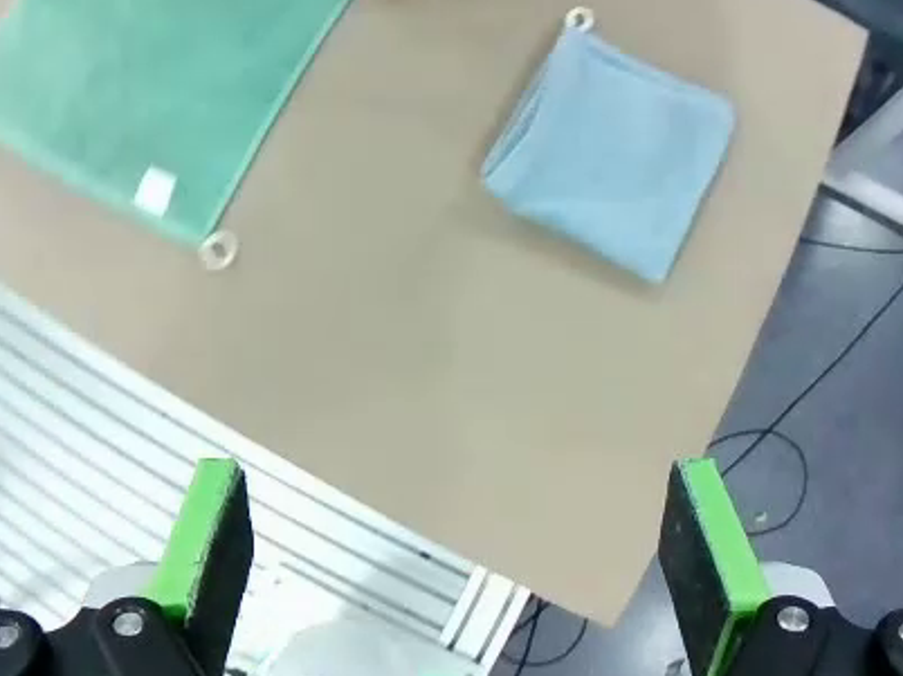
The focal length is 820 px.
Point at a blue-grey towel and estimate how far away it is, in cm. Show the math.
Position in the image: (614, 151)
Edge pixels: (522, 97), (706, 192)
Span in pixels = √((706 - 522)² + (192 - 97)²) = 207 px
Actual span ≈ 17.1 cm
Distance from the camera = focal length × actual span / span in pixels = 820 × 17.1 / 207 = 67.7 cm
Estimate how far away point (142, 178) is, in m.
0.708
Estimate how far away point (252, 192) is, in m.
0.700
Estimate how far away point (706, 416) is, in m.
0.645
